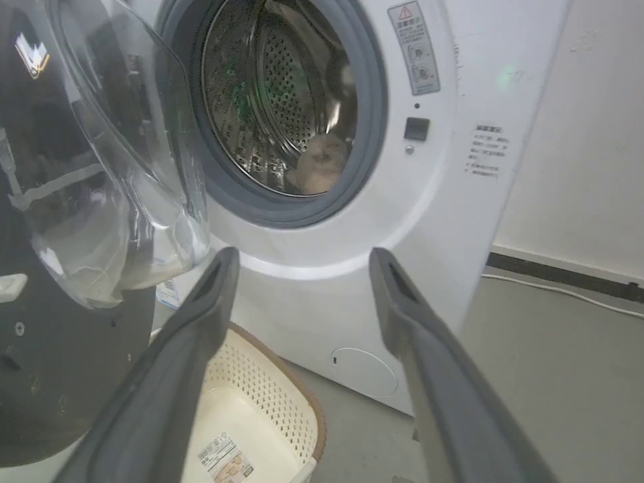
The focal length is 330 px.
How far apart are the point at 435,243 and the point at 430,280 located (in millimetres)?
51

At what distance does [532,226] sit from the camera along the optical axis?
850 millimetres

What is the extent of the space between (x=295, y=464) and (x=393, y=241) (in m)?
0.375

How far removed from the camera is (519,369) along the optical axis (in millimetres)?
674

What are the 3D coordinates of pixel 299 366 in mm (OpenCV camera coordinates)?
(-46, 249, 654)

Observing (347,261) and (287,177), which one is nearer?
(347,261)

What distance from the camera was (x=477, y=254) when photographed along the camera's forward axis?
364 mm

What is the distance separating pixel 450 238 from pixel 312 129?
53.5 cm

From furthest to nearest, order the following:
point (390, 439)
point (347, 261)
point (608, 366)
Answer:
1. point (608, 366)
2. point (390, 439)
3. point (347, 261)

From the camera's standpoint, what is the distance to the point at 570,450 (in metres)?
0.545

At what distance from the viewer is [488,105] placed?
29.2 cm

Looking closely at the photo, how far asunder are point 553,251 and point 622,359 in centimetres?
27.3

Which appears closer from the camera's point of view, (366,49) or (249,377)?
(366,49)

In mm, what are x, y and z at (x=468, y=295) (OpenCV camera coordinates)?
(169, 63, 394)

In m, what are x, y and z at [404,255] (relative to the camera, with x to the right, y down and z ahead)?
(0.098, 0.017, 0.401)

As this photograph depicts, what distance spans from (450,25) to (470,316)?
0.670 metres

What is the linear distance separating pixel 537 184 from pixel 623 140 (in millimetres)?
172

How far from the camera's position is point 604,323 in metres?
0.776

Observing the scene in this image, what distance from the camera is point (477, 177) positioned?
0.325m

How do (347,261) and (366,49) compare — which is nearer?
(366,49)

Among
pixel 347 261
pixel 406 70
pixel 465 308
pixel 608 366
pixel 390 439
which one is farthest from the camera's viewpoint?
pixel 608 366

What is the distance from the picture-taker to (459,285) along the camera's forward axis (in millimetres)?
392

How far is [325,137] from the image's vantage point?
0.574 meters
